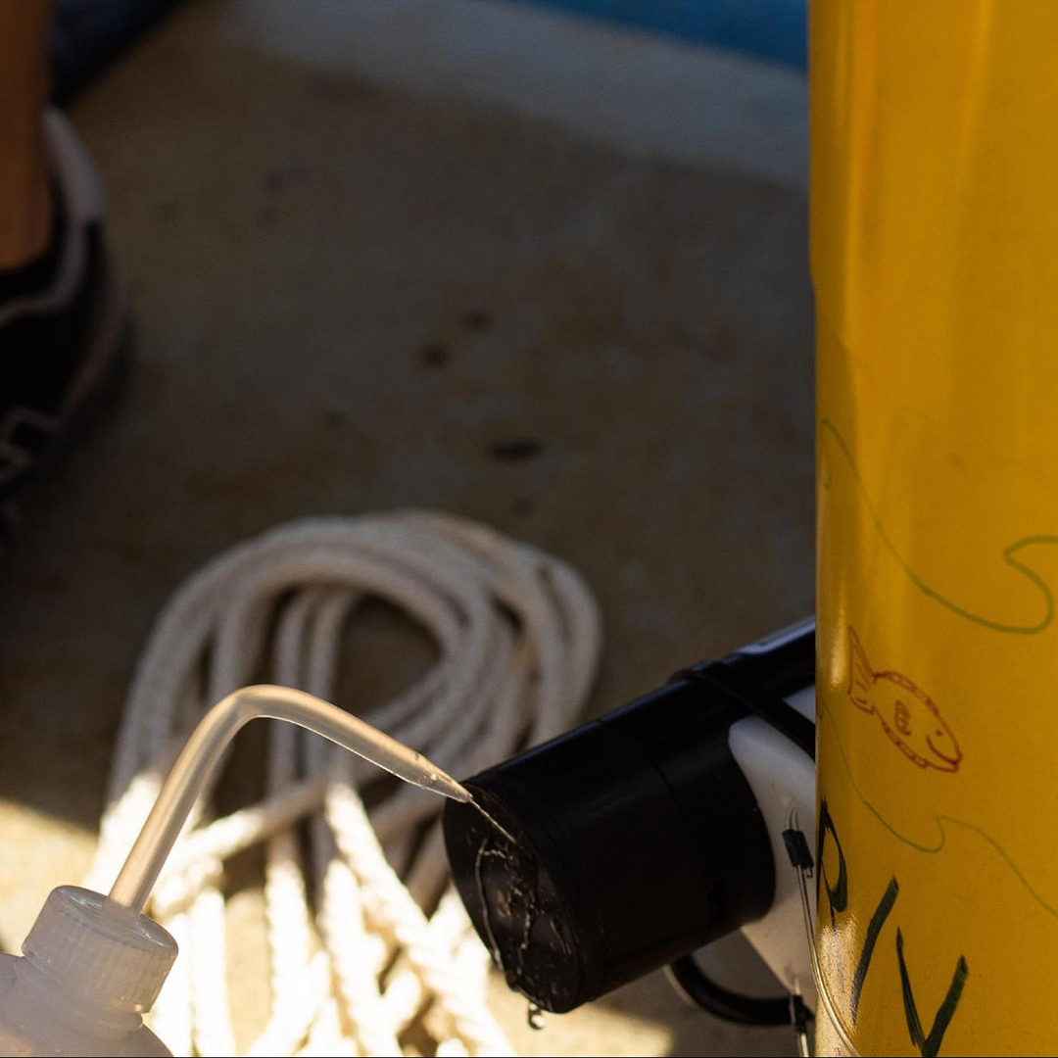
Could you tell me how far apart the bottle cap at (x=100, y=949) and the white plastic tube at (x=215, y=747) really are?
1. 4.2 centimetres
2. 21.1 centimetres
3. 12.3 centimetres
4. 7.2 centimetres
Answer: 4
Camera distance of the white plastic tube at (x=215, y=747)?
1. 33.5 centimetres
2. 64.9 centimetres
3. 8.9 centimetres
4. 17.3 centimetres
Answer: 2
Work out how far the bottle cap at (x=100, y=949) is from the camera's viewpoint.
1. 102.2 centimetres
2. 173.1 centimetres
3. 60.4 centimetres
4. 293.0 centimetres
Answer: 3
